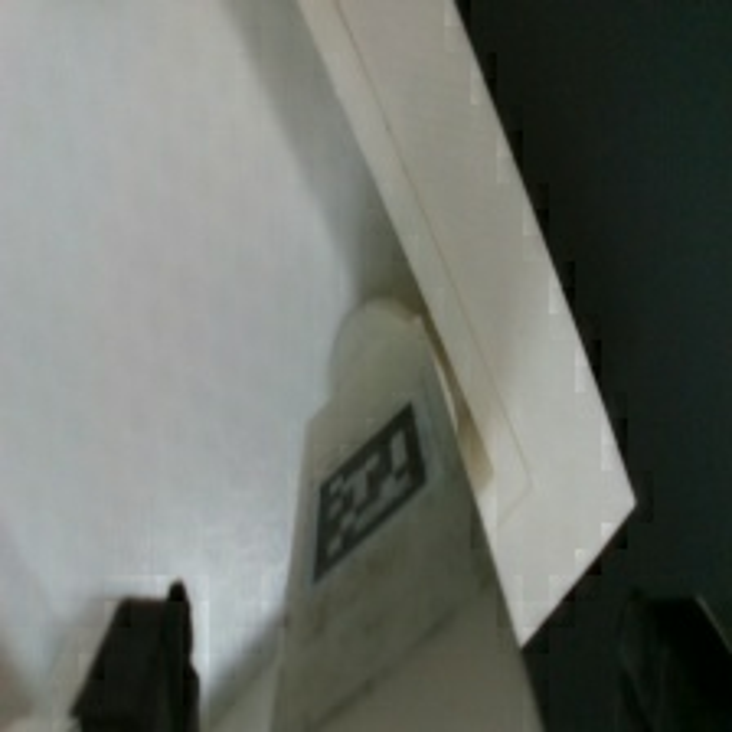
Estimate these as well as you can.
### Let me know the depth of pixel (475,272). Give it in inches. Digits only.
4.8

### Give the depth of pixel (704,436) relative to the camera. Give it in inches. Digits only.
6.3

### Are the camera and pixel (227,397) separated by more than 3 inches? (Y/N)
Y

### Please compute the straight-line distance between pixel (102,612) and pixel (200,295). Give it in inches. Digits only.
2.5

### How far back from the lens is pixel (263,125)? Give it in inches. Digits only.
5.5

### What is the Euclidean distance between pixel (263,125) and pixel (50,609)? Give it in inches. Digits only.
4.1

